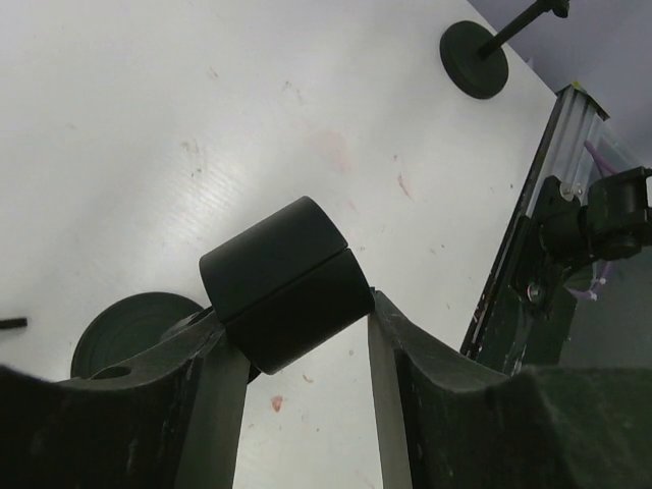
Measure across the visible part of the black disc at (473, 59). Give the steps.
Real size ≈ 11.2 cm
Endpoints: (451, 26), (497, 93)
Size in pixels = √((497 - 451)² + (93 - 26)²) = 81 px
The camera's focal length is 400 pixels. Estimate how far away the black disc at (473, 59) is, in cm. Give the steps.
Depth = focal length × real size / size in pixels = 400 × 11.2 / 81 = 55.3 cm
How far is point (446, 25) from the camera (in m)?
0.561
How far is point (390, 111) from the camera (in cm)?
48.0
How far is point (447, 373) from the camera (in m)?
0.074
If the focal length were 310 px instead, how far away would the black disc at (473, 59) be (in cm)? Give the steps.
Depth = focal length × real size / size in pixels = 310 × 11.2 / 81 = 42.9 cm
